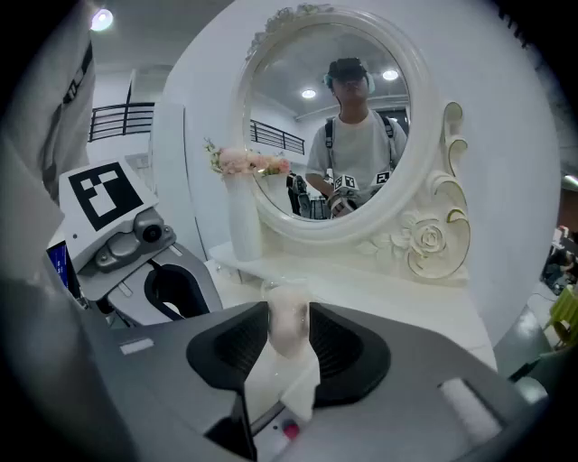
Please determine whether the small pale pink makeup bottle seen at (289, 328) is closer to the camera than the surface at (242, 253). Yes.
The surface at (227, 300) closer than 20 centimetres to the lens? No.
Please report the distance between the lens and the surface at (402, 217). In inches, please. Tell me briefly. The estimated depth of the surface at (402, 217) from the camera is 8 inches.
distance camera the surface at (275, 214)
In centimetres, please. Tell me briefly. The estimated depth of the surface at (275, 214) from the camera is 38 centimetres.
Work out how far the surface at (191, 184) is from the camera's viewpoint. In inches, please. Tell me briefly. From the lens, the surface at (191, 184) is about 34 inches away.
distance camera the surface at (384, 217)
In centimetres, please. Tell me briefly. The surface at (384, 217) sits 21 centimetres from the camera.
